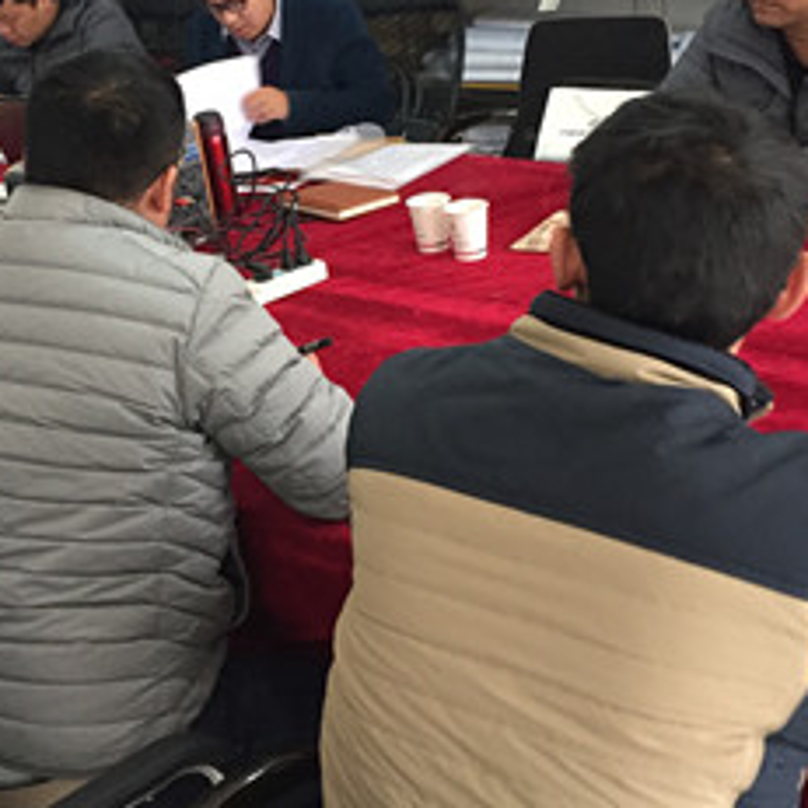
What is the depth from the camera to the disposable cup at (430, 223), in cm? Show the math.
Edge pixels: (429, 192), (429, 255)
Real span across the view ≈ 10.5 cm
Span in pixels = 255 − 192 = 63 px
Focal length ≈ 1460 px
Depth = focal length × real span / span in pixels = 1460 × 10.5 / 63 = 243.3 cm
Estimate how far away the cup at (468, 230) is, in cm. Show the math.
Edge pixels: (468, 197), (468, 262)
Real span across the view ≈ 9.9 cm
Span in pixels = 262 − 197 = 65 px
Depth = focal length × real span / span in pixels = 1460 × 9.9 / 65 = 222.4 cm
